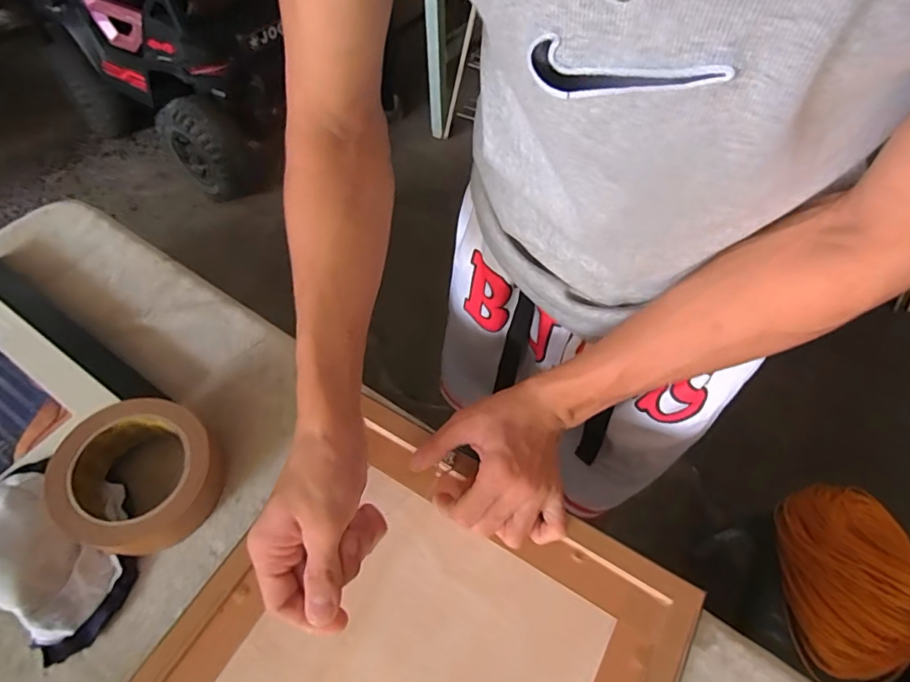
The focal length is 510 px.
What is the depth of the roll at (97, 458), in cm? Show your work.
Edge pixels: (44, 477), (225, 477)
Actual span ≈ 13.9 cm
Span in pixels = 225 - 44 = 181 px
Distance = focal length × actual span / span in pixels = 510 × 13.9 / 181 = 39.2 cm
